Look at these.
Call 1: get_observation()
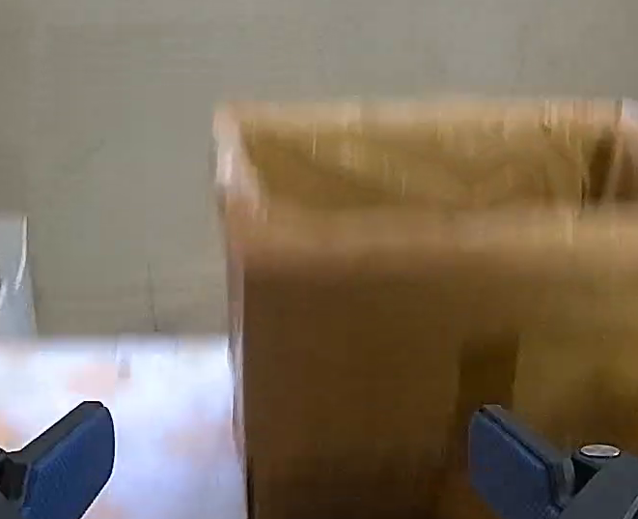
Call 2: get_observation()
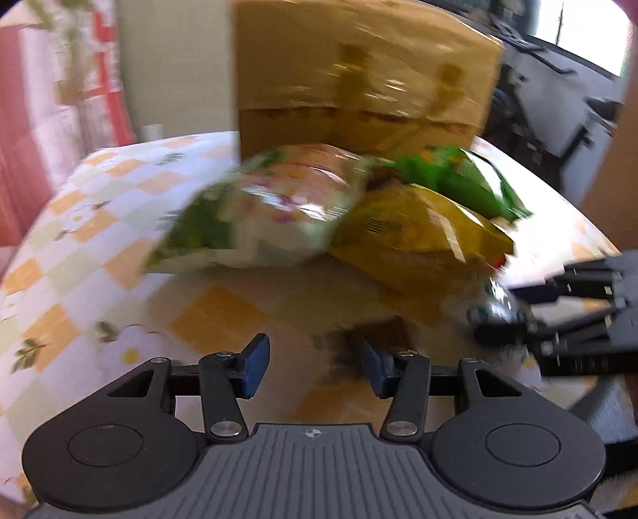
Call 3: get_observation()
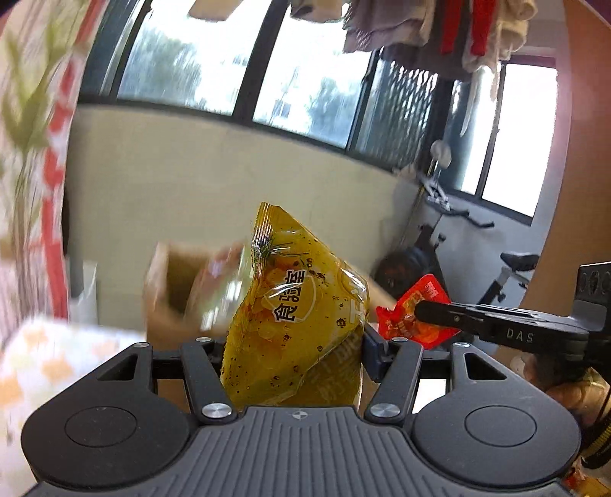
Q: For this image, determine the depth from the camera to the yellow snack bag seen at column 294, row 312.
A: It's 0.12 m away.
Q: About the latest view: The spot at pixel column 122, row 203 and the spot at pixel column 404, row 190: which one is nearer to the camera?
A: Closer: the spot at pixel column 122, row 203
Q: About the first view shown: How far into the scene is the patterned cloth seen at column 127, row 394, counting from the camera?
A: Somewhere near 0.54 m.
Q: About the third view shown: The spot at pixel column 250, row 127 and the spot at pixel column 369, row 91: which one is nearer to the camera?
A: The spot at pixel column 250, row 127 is closer to the camera.
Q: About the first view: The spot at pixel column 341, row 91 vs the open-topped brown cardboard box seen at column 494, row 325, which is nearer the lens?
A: The open-topped brown cardboard box seen at column 494, row 325 is closer to the camera.
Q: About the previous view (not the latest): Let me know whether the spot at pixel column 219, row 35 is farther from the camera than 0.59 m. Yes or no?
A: Yes
